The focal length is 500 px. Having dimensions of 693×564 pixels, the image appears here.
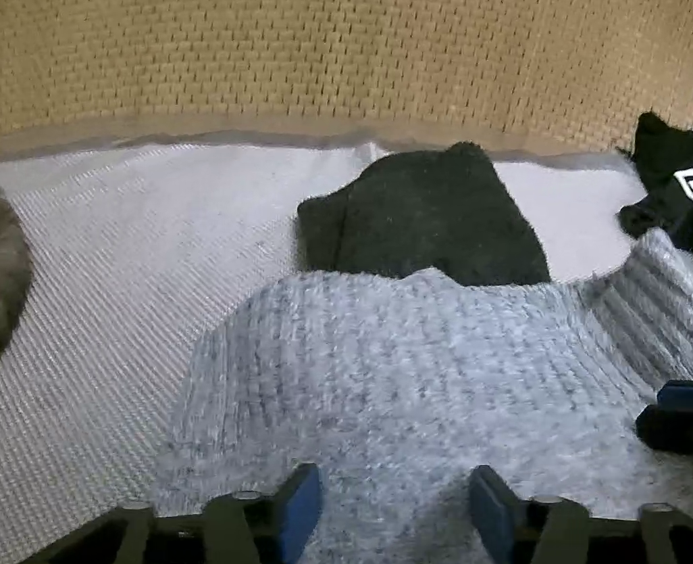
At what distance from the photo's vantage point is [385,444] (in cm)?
15.3

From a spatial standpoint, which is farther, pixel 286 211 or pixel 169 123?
pixel 169 123

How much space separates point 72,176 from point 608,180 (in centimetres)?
58.2

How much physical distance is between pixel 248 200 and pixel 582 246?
294mm

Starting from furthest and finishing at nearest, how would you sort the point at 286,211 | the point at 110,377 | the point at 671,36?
the point at 671,36, the point at 286,211, the point at 110,377

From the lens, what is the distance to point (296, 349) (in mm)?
180

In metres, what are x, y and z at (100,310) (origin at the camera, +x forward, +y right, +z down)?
(0.291, -0.153, 0.013)

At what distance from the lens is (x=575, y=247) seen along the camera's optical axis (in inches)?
16.60

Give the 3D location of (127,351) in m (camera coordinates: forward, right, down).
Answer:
(0.266, -0.124, 0.035)

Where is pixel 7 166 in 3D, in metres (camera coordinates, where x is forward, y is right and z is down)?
(0.455, -0.371, -0.139)

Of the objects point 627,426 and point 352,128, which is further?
point 352,128

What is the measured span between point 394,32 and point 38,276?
1.414ft

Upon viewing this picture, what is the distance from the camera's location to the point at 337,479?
144 millimetres

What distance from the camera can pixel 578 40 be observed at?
0.535 meters

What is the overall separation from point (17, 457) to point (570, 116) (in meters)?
0.644

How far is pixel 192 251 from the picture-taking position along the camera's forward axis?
348 millimetres

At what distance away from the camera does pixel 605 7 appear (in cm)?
51.4

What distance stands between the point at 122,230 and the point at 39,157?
0.220 m

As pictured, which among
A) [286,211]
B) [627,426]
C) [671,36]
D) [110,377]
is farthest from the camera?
[671,36]

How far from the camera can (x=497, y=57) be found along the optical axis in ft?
1.769

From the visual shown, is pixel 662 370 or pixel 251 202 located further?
pixel 251 202

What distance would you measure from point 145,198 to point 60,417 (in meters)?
0.227

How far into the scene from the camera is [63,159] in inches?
18.28
